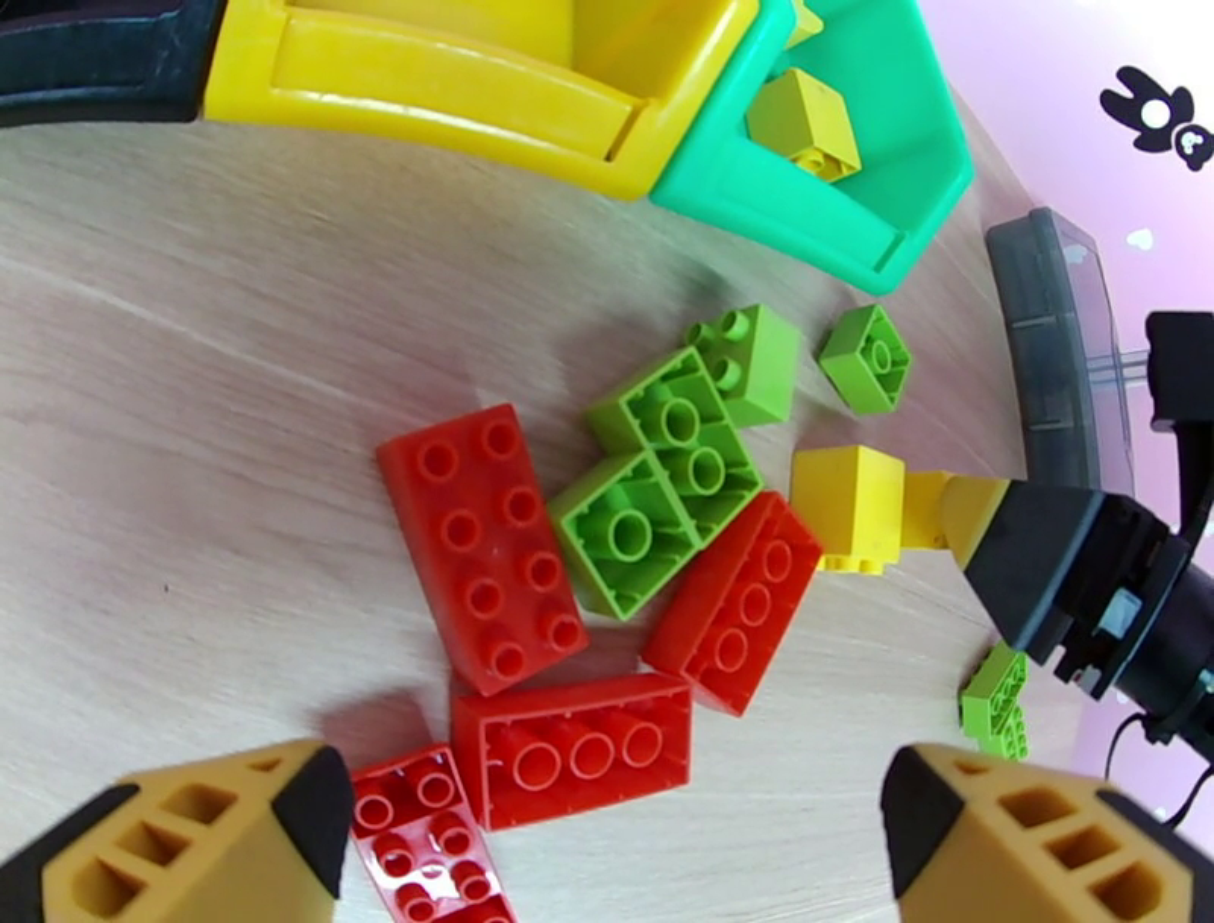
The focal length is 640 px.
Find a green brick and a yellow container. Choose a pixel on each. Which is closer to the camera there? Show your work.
Green brick: pixel (748, 348), depth ≈ 18.1 cm
Yellow container: pixel (578, 91), depth ≈ 13.5 cm
Compare the depths: 13.5 < 18.1
Answer: yellow container
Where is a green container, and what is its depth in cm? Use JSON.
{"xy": [862, 228], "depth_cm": 20.2}
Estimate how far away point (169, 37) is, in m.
0.080
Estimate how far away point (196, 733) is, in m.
0.118
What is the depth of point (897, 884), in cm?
8.1
